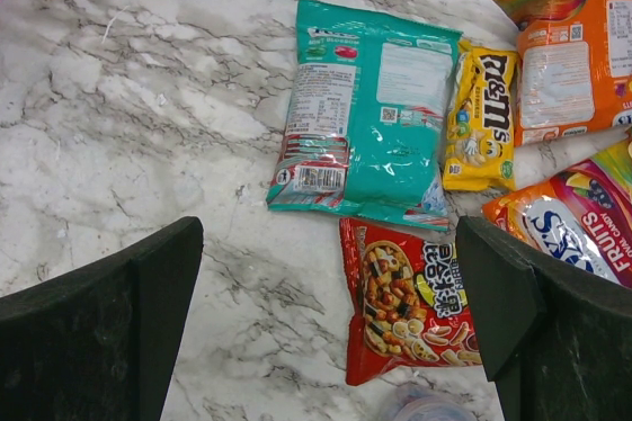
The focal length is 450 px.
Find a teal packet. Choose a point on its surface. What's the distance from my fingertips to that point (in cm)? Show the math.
Where the fingertips would meet: at (328, 224), depth ≈ 14.9 cm
Teal packet: at (370, 117), depth ≈ 32.5 cm
Ahead = object depth − fingertip depth = 32.5 − 14.9 = 17.6 cm
Right of the fingertips ≈ 2.2 cm
Down from the fingertips ≈ -5.6 cm
Distance = √(ahead² + right² + down²) = √(17.6² + 2.2² + (-5.6)²) = 18.6 cm
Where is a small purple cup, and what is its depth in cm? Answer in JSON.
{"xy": [426, 418], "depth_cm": 27.0}
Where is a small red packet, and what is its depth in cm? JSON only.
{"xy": [409, 297], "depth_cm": 28.2}
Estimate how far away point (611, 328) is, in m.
0.065
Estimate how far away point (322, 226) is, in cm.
33.8
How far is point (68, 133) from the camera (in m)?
0.340
